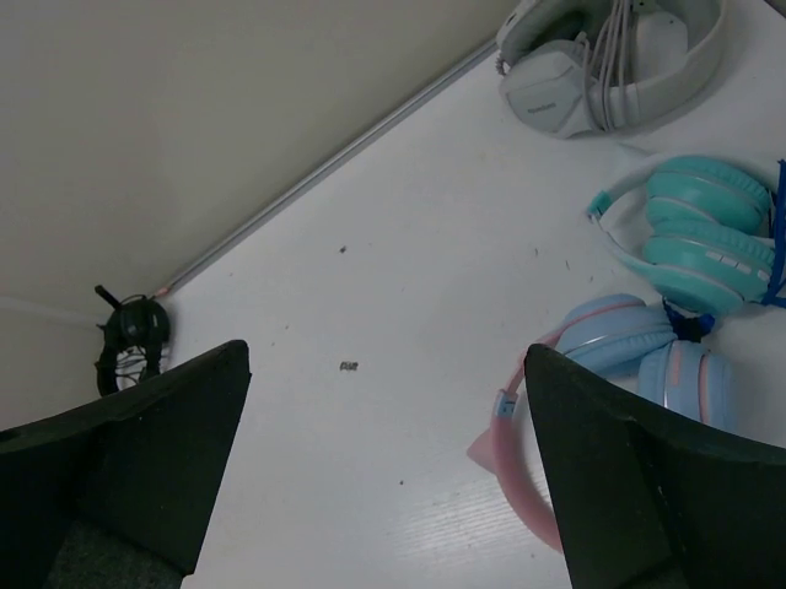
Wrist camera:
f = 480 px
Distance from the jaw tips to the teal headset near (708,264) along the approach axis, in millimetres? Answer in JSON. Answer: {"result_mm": 155}
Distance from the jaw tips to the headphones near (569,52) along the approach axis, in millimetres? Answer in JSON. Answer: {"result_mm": 380}
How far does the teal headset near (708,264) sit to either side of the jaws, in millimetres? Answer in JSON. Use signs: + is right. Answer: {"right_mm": 222}
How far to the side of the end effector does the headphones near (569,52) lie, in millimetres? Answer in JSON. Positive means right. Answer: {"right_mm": 158}
